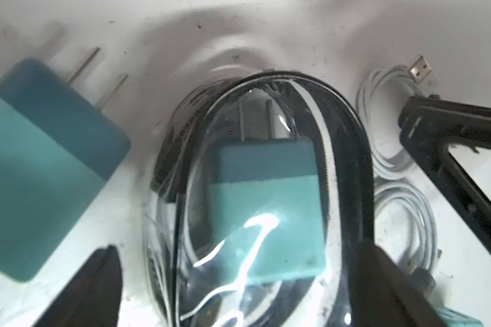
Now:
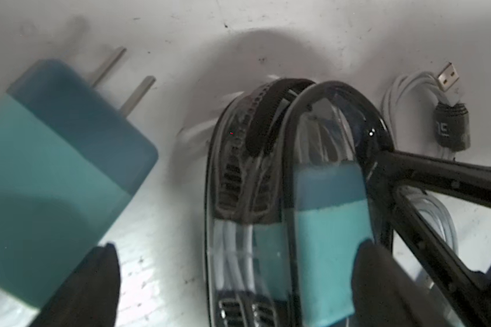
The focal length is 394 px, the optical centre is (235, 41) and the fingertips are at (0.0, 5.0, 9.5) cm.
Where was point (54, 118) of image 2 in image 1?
[34, 113]
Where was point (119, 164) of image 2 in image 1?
[95, 152]
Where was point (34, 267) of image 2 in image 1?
[19, 244]
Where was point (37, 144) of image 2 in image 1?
[19, 136]
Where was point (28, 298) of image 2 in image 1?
[16, 275]
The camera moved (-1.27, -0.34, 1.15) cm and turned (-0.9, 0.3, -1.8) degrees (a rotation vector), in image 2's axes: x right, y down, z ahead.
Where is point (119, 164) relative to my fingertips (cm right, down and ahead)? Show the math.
Same point in image 1: (95, 152)
Lens distortion: small
With the camera's turn undone = (95, 152) rotated by (0.9, -0.3, 1.8) degrees = (90, 141)
Disparity in x = 90 − 119 = -29 px
Pixels from centre = 90 − 235 = -145 px
Depth = (focal length × move right − pixels from centre × move ahead) ÷ disparity = (394 × (-1.27) − (-145) × 1.15) ÷ (-29) = (-500.38 − (-166.75)) ÷ (-29) = -333.63 ÷ (-29) = 11.5 cm
Right of the camera ≈ -3.4 cm
Down from the camera ≈ 3.4 cm
Offset = (right, down, depth) − fingertips = (-3.4, 3.4, 11.5) − (0.0, 5.0, 9.5) = (-3.4, -1.6, 2.0) cm
Between the fingers? no
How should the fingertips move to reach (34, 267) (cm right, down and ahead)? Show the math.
Same point in image 1: (19, 244)
Lens distortion: small
With the camera's turn undone = (19, 244) rotated by (0.9, -0.3, 1.8) degrees = (12, 230)
Disparity in y = 230 − 267 = -37 px
Pixels from centre = 230 − 41 = 189 px
Depth = (focal length × move down − pixels from centre × move ahead) ÷ disparity = (394 × (-0.34) − 189 × 1.15) ÷ (-37) = (-133.96 − 217.35) ÷ (-37) = -351.31 ÷ (-37) = 9.5 cm
Right of the camera ≈ -4.8 cm
Down from the camera ≈ 5.1 cm
Offset = (right, down, depth) − fingertips = (-4.8, 5.1, 9.5) − (0.0, 5.0, 9.5) = (-4.8, 0.1, 0.0) cm
Between the fingers? maybe
